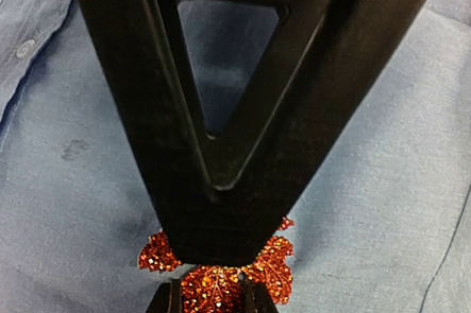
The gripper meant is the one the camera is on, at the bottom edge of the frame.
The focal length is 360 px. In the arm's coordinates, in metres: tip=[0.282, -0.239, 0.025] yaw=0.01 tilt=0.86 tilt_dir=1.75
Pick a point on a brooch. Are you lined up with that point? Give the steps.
Brooch: at (213, 290)
Going straight down, the gripper lands at: (216, 296)
Error right in the picture ≈ 0.002 m
Error up in the picture ≈ 0.004 m
Picture right, in the arm's axes = (cos(yaw), sin(yaw)) = (cos(0.01), sin(0.01)) = (1.000, 0.010)
Picture up, in the arm's axes = (-sin(yaw), cos(yaw)) = (-0.010, 1.000)
Move = error right × picture right + error up × picture up = 0.002 × (1.000, 0.010) + 0.004 × (-0.010, 1.000) = (0.002, 0.004) m
New position = tip + move = (0.282, -0.239) + (0.002, 0.004) = (0.284, -0.235) m
Distance to move = √(0.002² + 0.004²) = 0.004 m
Lined up (within 0.02 m)? 0.004 < 0.02, so yes
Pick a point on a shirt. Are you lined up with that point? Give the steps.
Shirt: at (391, 184)
Going straight down, the gripper lands at: (216, 296)
Error right in the picture ≈ 0.056 m
Error up in the picture ≈ 0.032 m
Picture right, in the arm's axes = (cos(yaw), sin(yaw)) = (cos(0.01), sin(0.01)) = (1.000, 0.010)
Picture up, in the arm's axes = (-sin(yaw), cos(yaw)) = (-0.010, 1.000)
Move = error right × picture right + error up × picture up = 0.056 × (1.000, 0.010) + 0.032 × (-0.010, 1.000) = (0.056, 0.033) m
New position = tip + move = (0.282, -0.239) + (0.056, 0.033) = (0.338, -0.206) m
Distance to move = √(0.056² + 0.033²) = 0.065 m
Lined up (within 0.02 m)? 0.065 ≥ 0.02, so no
